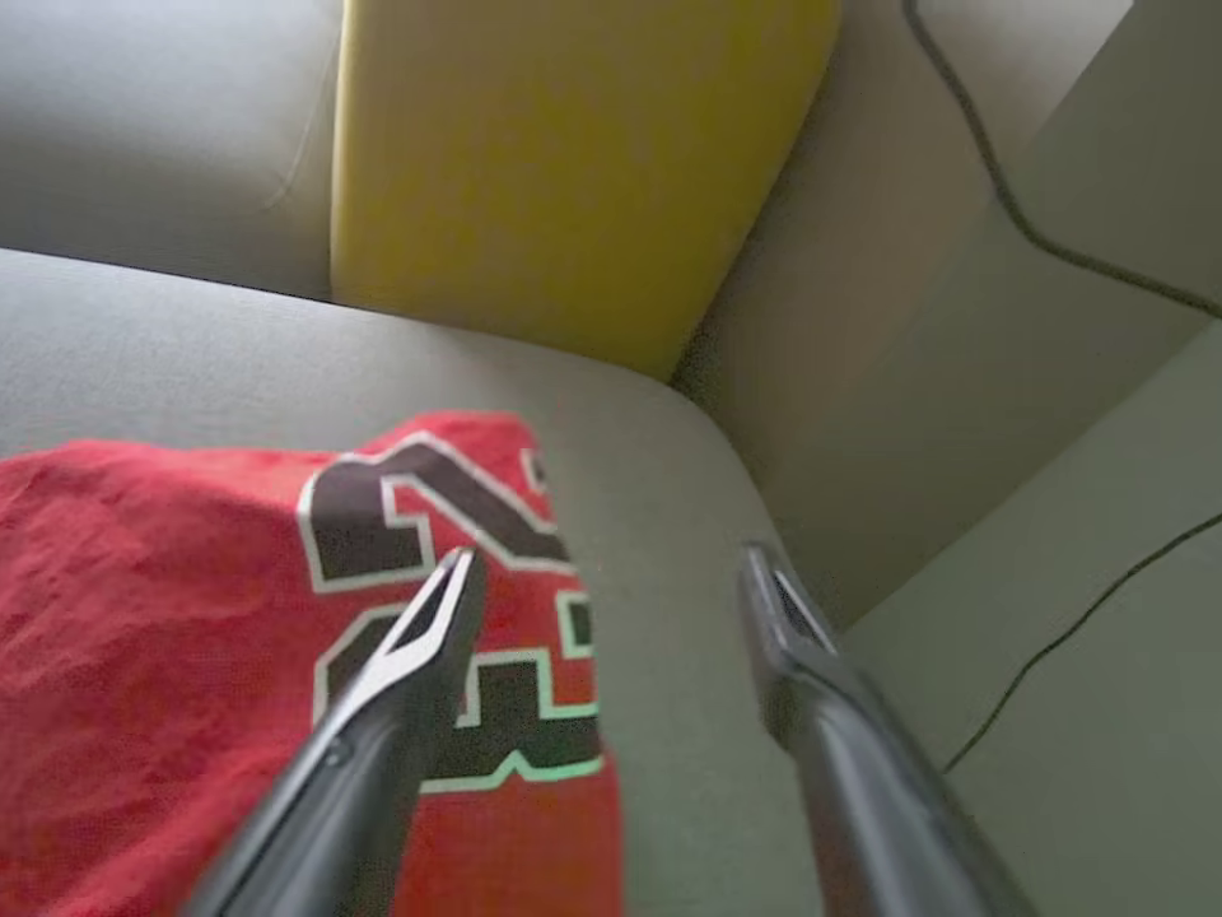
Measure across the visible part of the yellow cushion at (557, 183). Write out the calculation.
Actual size ≈ 27.4 cm
Endpoints: (334, 177), (768, 189)
Apparent size = sqrt((768 - 334)^2 + (189 - 177)^2) = 434 px
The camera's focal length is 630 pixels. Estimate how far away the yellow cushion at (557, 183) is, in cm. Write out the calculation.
Depth = focal length * actual size / apparent size = 630 * 27.4 / 434 = 39.8 cm
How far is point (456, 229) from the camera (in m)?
0.40
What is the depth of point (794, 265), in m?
0.41
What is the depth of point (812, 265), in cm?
39.2
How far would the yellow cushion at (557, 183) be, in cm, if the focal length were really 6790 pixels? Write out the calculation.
Depth = focal length * actual size / apparent size = 6790 * 27.4 / 434 = 428.7 cm
